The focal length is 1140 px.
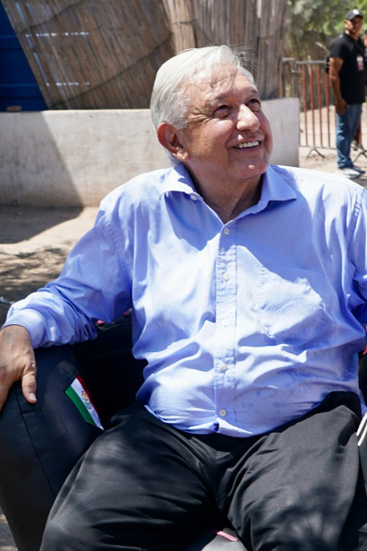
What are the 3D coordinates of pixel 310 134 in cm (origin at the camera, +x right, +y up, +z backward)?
(189, 208, -1698)

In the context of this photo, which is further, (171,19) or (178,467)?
(171,19)

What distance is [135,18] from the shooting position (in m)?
10.8

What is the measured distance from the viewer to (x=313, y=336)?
8.77 ft

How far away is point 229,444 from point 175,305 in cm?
37

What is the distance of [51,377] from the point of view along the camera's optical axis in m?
2.65

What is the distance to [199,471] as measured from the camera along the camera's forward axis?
253 centimetres

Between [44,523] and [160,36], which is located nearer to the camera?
[44,523]

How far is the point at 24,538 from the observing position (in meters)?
2.55

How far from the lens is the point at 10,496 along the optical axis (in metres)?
2.54

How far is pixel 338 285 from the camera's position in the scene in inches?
109

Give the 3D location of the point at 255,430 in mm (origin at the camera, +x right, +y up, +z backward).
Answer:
(163, -354, -2584)

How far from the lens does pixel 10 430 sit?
2540mm

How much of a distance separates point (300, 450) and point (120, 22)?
8840 millimetres

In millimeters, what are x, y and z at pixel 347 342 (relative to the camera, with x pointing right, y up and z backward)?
(395, -161, -2718)

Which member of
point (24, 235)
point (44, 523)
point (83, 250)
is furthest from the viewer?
point (24, 235)

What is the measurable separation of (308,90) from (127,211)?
14.3 m

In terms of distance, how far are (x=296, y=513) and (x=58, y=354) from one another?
0.78 m

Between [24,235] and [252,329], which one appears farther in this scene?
[24,235]

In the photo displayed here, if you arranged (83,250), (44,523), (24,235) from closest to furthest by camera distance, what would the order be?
(44,523)
(83,250)
(24,235)

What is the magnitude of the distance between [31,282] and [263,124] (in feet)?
16.6

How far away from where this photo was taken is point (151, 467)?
8.17ft

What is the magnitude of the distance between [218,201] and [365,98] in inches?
437
